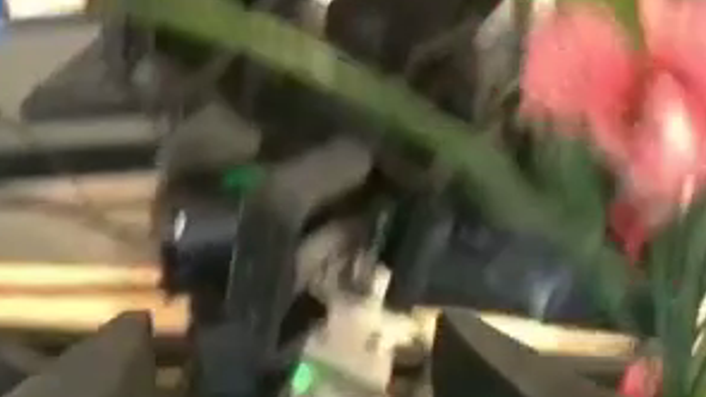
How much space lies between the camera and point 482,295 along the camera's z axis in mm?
234

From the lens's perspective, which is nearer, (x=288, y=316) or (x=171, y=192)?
(x=288, y=316)

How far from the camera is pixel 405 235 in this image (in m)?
0.223

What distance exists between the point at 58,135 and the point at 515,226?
62.4 centimetres

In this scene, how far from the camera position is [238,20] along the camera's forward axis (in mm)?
262

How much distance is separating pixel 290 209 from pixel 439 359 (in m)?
0.084

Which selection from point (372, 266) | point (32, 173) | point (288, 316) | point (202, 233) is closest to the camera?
point (288, 316)

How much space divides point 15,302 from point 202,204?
259mm

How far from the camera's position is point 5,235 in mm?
656

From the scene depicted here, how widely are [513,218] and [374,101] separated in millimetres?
55

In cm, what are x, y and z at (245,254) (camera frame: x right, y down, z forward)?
(-2.8, 1.5, 20.1)

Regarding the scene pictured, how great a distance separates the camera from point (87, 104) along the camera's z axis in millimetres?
774

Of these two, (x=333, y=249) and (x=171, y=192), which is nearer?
(x=333, y=249)

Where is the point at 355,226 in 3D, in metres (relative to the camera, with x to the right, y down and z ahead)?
(0.000, 0.008, 0.219)

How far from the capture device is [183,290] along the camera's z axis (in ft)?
1.277

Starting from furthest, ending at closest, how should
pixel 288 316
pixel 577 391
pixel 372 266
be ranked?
1. pixel 372 266
2. pixel 288 316
3. pixel 577 391

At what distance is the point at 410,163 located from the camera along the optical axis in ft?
0.705

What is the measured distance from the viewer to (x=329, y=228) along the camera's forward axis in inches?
8.04

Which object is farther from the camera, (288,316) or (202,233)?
(202,233)

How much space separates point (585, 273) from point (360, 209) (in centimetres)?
6.2

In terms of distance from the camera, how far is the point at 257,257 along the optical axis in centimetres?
19.8

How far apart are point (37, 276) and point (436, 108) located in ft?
1.432

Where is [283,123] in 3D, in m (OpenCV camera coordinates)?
(-0.024, -0.025, 0.259)
